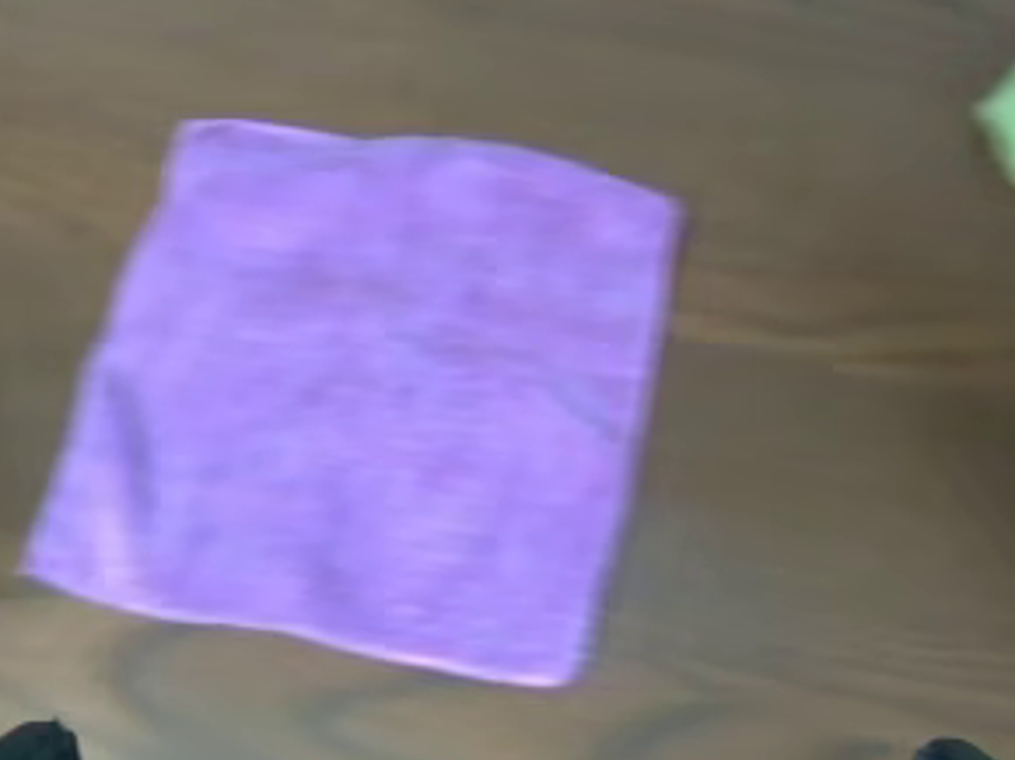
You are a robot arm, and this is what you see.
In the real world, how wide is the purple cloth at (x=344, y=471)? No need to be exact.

Roughly 28cm.

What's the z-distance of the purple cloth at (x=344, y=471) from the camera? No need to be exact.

I'd say 56cm.

